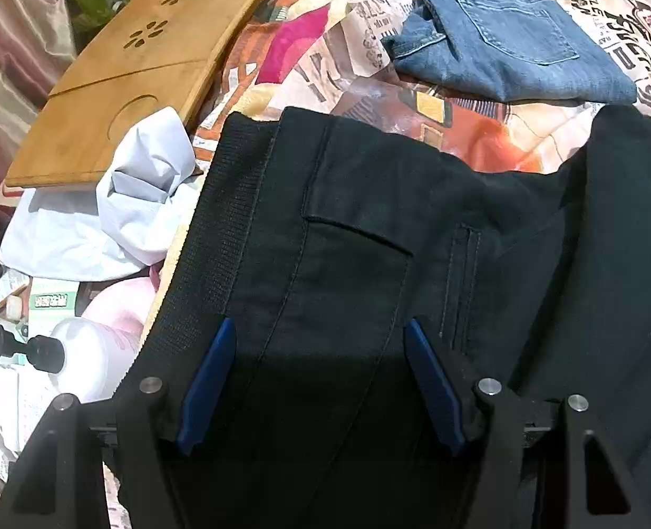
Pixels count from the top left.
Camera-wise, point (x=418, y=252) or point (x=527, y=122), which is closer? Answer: point (x=418, y=252)
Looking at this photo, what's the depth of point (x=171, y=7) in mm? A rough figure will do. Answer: 366
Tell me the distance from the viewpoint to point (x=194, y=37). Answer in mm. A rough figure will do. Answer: 317
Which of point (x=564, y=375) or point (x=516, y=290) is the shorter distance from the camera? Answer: point (x=564, y=375)
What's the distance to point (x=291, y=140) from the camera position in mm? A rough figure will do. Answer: 122
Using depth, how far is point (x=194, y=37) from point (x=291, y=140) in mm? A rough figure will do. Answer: 347
